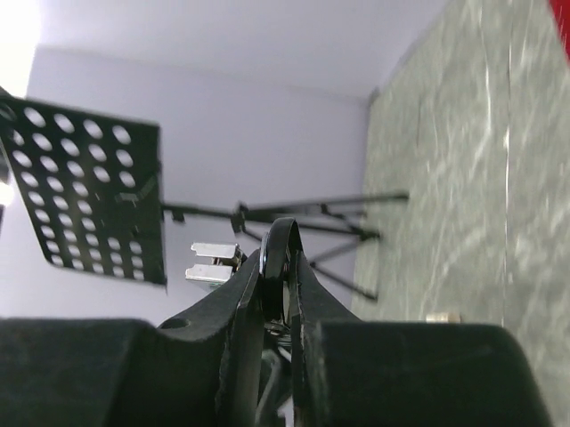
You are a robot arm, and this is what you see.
Q: Which sits further from the lens, the spot at pixel (x=51, y=219) or the spot at pixel (x=247, y=23)? Reply in plain English.
A: It would be the spot at pixel (x=247, y=23).
Q: Is the spot at pixel (x=180, y=370) or the spot at pixel (x=386, y=216) the nearer one? Reply in plain English.
A: The spot at pixel (x=180, y=370) sits closer.
Q: what depth is the spot at pixel (x=287, y=117) at
Measure in centimetres. Reply in plain English.
A: The depth is 96.5 cm.
Q: I want to know how far the spot at pixel (x=56, y=293) is from the camera. Measure in centimetres. Reply in plain English.
A: Approximately 79.9 cm.
Q: I'd like to know the distance between the spot at pixel (x=56, y=293) and the spot at pixel (x=180, y=370). Measure in centimetres. Reply in plain English.
A: Best guess: 94.3 cm.
Q: If I'm looking through this camera, how far away is the spot at pixel (x=206, y=219) in centimetres? Reply in plain English.
A: Estimated at 86.8 cm.
